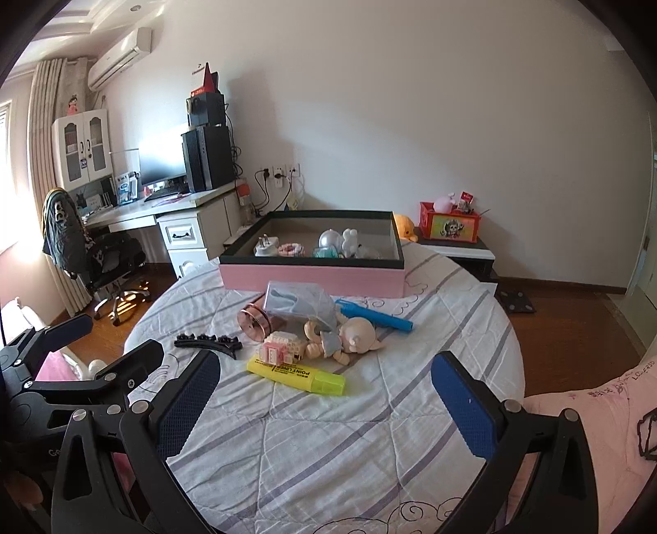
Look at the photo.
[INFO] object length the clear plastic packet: 7.2 centimeters
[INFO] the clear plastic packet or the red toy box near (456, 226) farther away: The red toy box
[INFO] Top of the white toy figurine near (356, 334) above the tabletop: 2.8 centimeters
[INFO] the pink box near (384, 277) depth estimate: 34.0 centimeters
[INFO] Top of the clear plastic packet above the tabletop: 7.5 centimeters
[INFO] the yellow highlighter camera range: 22.6 centimeters
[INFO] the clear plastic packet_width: 3.8 centimeters
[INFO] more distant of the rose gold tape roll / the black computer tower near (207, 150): The black computer tower
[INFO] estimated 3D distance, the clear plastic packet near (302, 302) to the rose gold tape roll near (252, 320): 8.0 centimeters
